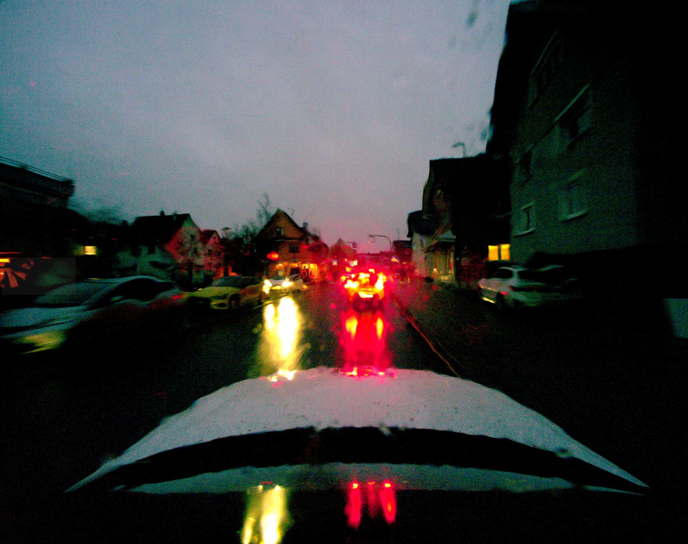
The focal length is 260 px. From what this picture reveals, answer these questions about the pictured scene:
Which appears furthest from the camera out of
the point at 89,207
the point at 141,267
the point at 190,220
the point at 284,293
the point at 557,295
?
the point at 190,220

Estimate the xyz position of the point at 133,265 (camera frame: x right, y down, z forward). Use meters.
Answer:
(-30.60, -0.75, 36.62)

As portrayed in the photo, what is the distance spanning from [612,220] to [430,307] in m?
5.54

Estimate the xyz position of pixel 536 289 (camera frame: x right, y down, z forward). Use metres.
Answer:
(5.00, 0.50, 6.85)

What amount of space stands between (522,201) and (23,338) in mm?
15998

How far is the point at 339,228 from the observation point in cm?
3938

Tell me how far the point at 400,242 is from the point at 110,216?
74.4 ft

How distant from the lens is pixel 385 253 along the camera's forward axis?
107 ft

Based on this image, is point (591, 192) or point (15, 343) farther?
point (591, 192)

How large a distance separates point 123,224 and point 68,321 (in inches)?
411

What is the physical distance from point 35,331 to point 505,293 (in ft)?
34.9

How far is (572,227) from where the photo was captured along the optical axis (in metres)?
8.03

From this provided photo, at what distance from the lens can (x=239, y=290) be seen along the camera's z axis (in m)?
11.0

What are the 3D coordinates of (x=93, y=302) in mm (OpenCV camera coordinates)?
(-5394, 668, 5433)

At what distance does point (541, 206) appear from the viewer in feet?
32.3

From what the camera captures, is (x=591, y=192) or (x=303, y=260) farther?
(x=303, y=260)

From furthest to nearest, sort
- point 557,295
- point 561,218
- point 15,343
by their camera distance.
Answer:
point 561,218
point 557,295
point 15,343

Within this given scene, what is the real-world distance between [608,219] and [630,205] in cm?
70

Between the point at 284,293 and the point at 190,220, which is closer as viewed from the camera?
the point at 284,293

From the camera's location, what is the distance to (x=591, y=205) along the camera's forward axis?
7.06m

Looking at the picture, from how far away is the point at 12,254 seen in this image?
1879 centimetres

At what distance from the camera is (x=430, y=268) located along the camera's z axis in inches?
1221

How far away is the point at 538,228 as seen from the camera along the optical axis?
33.2 ft
